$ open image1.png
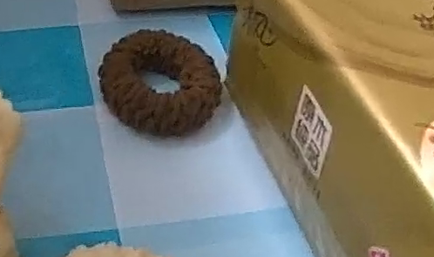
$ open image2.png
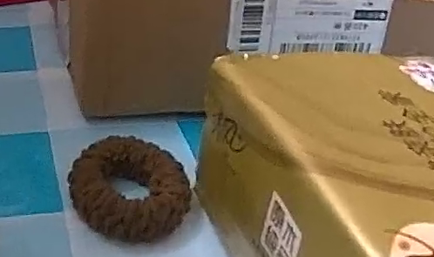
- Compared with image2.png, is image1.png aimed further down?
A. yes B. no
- A.
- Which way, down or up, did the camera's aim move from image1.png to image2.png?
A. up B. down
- A.
